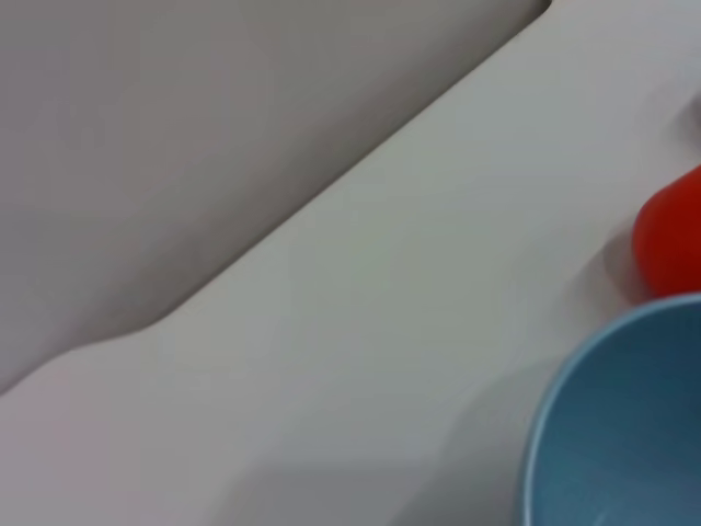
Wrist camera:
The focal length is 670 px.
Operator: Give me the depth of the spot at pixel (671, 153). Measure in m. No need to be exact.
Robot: It's about 0.34 m away.
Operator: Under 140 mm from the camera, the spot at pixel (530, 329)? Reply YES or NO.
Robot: NO
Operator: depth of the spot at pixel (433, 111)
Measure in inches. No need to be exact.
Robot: Around 15 in.
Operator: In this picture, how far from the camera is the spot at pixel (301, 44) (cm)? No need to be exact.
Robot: Its depth is about 33 cm.
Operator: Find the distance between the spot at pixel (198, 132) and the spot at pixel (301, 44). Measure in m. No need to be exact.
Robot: I'd say 0.07 m.
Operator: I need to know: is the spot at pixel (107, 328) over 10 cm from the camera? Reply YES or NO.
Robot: YES
